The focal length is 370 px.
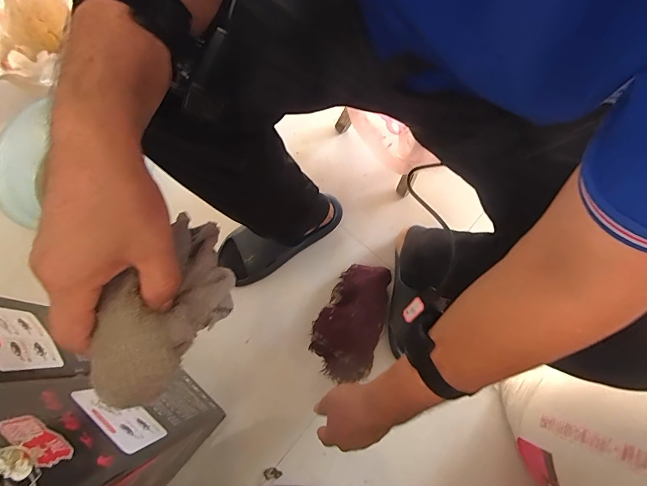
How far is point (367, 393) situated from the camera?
1.377 ft

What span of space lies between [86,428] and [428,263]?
1.658 feet

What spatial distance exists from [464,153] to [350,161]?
413 mm

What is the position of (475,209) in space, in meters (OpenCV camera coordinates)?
(0.335, -0.075, 0.814)

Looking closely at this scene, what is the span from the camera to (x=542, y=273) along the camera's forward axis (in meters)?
0.269

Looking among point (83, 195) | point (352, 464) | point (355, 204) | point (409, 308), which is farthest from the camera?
point (355, 204)

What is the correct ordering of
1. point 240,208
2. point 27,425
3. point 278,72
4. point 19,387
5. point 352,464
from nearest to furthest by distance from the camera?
point 27,425 → point 19,387 → point 278,72 → point 240,208 → point 352,464

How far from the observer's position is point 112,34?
0.237 metres

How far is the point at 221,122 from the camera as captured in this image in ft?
1.487

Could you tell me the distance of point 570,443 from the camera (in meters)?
0.522

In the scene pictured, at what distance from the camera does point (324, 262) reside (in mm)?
790

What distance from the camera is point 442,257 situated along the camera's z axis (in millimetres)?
590

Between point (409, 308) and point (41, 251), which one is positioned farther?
point (409, 308)

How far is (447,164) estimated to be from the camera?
1.635 ft

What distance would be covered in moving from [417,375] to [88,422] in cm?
30.9

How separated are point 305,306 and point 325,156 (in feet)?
1.127

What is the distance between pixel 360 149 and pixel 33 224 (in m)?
0.706

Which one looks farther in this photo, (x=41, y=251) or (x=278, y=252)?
(x=278, y=252)

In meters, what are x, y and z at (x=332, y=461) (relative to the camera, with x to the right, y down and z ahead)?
(0.017, 0.400, 0.678)

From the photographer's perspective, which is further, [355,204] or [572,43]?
[355,204]

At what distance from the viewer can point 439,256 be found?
0.599m

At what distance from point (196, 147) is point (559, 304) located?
40.1 cm

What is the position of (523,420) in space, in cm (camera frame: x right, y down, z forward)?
(35.5, 31.5, 65.5)
